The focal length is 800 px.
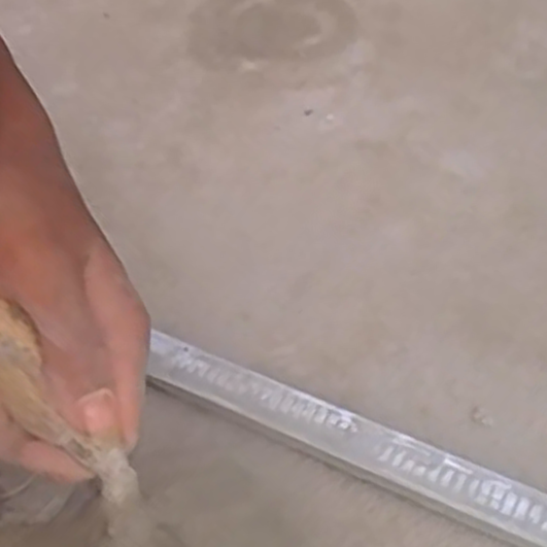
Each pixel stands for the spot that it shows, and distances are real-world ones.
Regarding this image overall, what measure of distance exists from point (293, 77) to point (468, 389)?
0.980 ft

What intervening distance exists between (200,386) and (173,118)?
239mm

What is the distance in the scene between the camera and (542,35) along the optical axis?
2.069 feet

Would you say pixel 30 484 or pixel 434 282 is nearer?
pixel 30 484

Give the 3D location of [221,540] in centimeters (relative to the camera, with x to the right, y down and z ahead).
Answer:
(-2.0, 10.9, 32.5)

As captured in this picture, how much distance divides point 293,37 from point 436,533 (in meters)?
0.42

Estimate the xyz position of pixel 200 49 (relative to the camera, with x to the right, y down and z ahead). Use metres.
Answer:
(-0.057, -0.179, 0.656)

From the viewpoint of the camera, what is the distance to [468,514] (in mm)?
389

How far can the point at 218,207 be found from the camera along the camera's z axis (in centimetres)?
54.1

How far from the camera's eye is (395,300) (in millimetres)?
486

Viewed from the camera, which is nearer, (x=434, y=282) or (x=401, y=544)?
(x=401, y=544)

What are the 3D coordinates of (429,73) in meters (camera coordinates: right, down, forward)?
(0.120, -0.152, 0.605)

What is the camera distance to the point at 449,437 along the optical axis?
16.64 inches

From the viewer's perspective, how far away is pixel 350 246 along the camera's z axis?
1.689 feet

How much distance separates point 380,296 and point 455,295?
0.153 ft

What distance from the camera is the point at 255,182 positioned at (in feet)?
1.82

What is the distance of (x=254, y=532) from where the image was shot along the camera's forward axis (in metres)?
0.33

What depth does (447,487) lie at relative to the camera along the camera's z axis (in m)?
0.39

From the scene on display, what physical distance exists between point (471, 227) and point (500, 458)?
0.546ft

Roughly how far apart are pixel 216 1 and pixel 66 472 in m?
0.50
